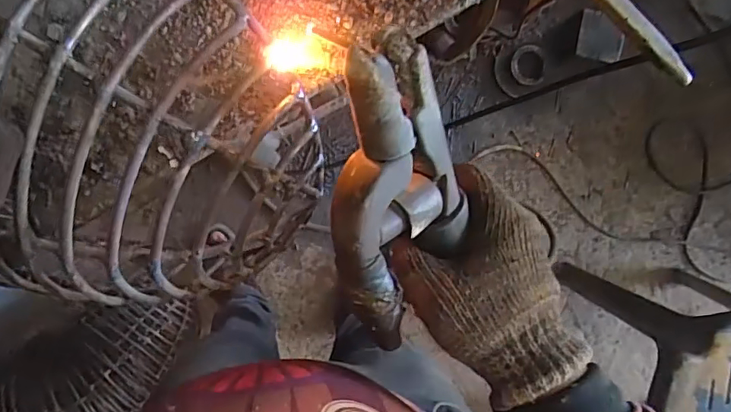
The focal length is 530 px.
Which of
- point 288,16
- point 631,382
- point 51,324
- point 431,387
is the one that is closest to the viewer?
point 288,16

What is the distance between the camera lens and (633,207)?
1.215 metres

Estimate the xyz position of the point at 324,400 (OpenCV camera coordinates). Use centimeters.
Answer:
(-2.1, 9.9, 27.1)

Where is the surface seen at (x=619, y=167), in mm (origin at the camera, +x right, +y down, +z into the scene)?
(584, -88, 1217)

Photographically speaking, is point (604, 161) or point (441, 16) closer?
point (441, 16)

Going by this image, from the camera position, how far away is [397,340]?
0.313 metres

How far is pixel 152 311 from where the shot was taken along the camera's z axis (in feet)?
3.473

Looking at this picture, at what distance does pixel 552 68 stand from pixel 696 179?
422 mm

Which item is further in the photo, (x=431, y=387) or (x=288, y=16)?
(x=431, y=387)

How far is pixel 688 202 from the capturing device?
4.010 feet

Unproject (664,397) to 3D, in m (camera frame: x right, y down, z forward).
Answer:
(0.463, 0.296, 0.820)

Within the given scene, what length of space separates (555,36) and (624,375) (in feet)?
2.630

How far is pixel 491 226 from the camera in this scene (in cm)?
29.5

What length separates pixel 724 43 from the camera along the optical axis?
1.175 m

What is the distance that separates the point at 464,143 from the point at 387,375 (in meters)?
0.778

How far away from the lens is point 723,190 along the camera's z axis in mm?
1214

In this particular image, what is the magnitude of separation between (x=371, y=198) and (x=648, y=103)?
46.11 inches

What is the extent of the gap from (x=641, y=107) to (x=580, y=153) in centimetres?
16.8

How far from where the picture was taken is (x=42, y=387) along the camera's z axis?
42.68 inches

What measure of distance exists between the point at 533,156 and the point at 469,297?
992mm

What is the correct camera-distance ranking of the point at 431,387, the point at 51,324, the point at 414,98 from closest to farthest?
the point at 414,98 < the point at 431,387 < the point at 51,324

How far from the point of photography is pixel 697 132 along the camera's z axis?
1220mm
